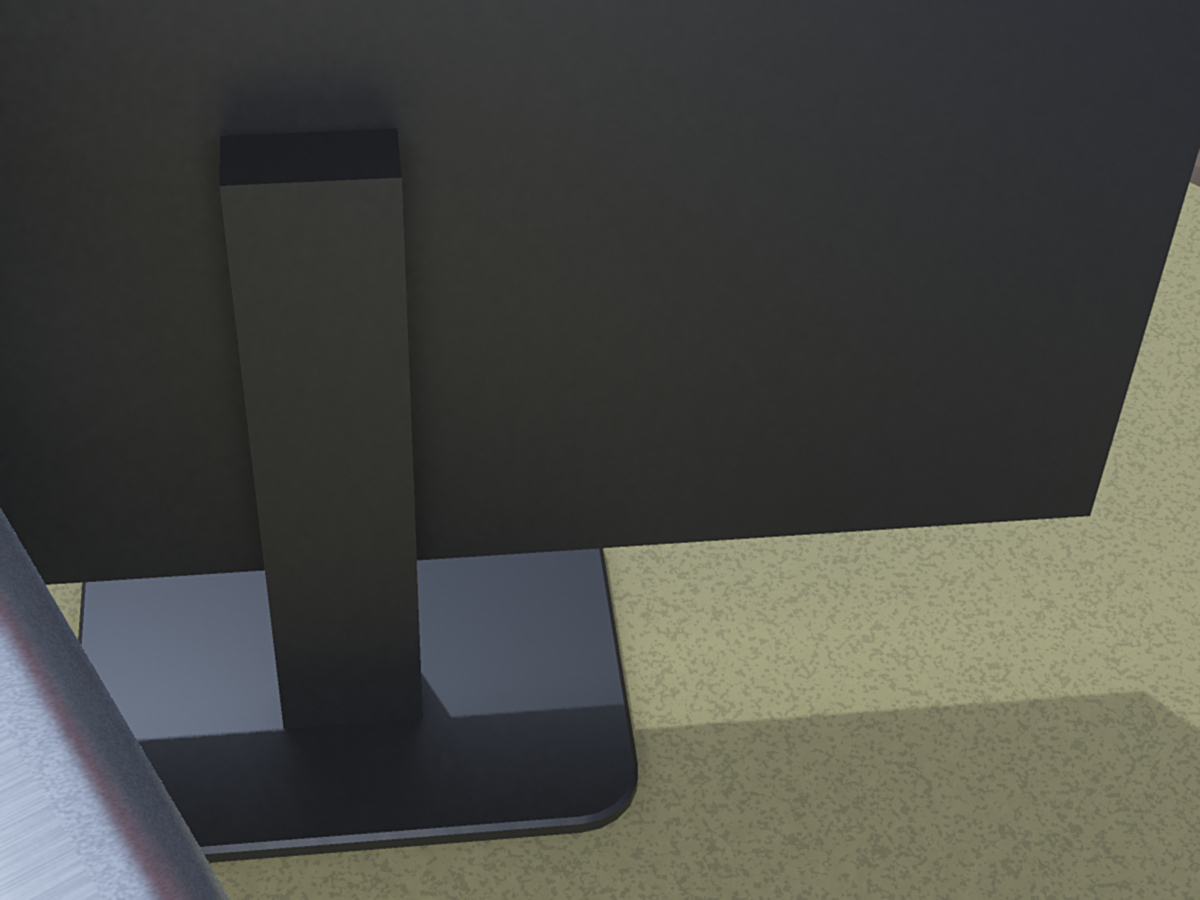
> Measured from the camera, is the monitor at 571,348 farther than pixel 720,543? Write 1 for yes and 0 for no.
0
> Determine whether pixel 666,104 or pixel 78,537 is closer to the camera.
Pixel 666,104
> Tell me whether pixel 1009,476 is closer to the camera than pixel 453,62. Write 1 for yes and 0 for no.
0
